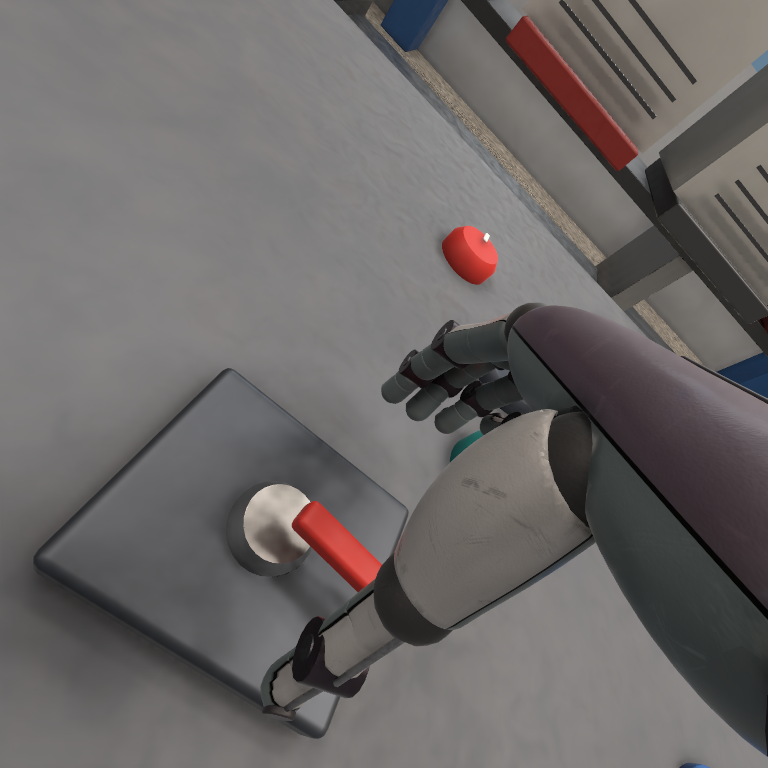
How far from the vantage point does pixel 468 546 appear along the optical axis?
0.084m

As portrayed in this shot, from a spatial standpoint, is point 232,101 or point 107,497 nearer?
point 107,497

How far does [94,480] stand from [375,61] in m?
0.684

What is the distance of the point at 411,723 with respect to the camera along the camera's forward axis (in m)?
0.224

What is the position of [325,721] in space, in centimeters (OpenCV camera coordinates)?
(-2.5, 14.5, 18.2)

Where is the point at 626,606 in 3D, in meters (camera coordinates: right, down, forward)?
(0.217, 0.199, 0.378)

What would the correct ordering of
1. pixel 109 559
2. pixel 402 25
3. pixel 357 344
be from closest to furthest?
pixel 109 559 < pixel 357 344 < pixel 402 25

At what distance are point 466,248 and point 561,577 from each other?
331 millimetres

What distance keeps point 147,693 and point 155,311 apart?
18.7 centimetres

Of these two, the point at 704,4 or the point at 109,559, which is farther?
the point at 704,4

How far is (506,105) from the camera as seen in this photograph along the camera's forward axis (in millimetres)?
3432

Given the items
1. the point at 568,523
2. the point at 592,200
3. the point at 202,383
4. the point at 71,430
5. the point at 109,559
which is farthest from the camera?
the point at 592,200

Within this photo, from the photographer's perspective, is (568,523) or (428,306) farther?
(428,306)

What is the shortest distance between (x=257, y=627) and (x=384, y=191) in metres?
0.427

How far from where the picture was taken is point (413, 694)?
0.760 ft

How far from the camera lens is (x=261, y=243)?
1.049 feet

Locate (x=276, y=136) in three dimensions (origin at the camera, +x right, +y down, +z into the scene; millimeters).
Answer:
(-100, -230, 393)

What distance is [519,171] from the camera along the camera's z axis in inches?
139.03

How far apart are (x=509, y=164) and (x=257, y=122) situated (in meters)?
3.627

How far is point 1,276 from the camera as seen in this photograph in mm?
207

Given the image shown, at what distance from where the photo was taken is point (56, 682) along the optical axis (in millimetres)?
157

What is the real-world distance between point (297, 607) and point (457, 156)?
0.649 meters

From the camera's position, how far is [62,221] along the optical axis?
0.780ft
